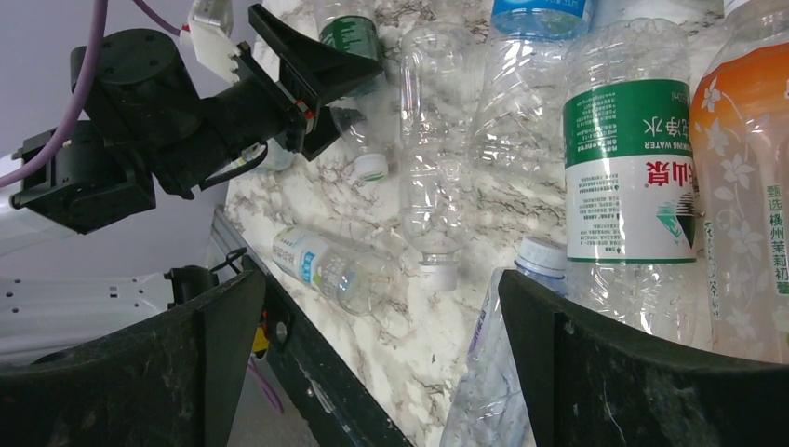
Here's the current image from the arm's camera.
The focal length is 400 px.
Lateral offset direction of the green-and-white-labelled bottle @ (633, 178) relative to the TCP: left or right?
Right
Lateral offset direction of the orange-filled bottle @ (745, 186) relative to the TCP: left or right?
Right
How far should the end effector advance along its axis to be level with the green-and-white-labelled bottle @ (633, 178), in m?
0.062 m
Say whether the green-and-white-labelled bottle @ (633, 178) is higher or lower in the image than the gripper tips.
Higher
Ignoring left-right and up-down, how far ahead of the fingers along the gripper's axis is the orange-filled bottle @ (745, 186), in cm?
3.6 cm
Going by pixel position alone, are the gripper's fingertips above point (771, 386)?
Yes
